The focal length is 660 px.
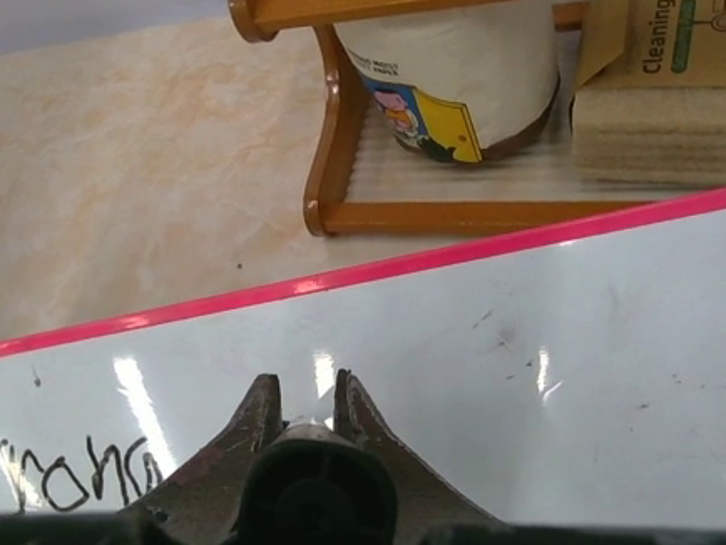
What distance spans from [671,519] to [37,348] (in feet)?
0.697

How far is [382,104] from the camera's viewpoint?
1.363ft

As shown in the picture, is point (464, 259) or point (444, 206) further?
point (444, 206)

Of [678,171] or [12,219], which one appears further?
[12,219]

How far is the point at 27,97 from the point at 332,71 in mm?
404

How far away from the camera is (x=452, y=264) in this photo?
0.195 meters

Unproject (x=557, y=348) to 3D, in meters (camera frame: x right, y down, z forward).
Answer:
(0.055, 0.022, 0.189)

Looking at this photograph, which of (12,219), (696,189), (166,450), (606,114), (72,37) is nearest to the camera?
(166,450)

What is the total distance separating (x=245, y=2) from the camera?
13.26 inches

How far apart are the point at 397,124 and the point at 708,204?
0.265 meters

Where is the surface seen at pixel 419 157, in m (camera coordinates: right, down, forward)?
(0.039, -0.080, 0.467)

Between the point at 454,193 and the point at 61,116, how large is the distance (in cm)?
42.6

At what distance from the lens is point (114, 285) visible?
50.5 centimetres

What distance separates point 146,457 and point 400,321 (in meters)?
0.102

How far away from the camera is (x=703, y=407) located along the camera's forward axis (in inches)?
7.10

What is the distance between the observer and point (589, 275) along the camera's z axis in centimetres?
18.7

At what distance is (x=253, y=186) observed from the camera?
1.674 ft

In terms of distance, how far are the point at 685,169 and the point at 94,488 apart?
13.21 inches

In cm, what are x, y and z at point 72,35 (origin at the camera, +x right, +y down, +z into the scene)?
(-32.0, -26.1, 71.4)

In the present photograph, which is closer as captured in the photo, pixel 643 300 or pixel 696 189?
pixel 643 300

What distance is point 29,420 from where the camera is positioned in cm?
23.1

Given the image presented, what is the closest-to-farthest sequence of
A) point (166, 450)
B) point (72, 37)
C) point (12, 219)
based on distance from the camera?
point (166, 450)
point (12, 219)
point (72, 37)

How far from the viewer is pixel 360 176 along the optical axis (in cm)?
47.8
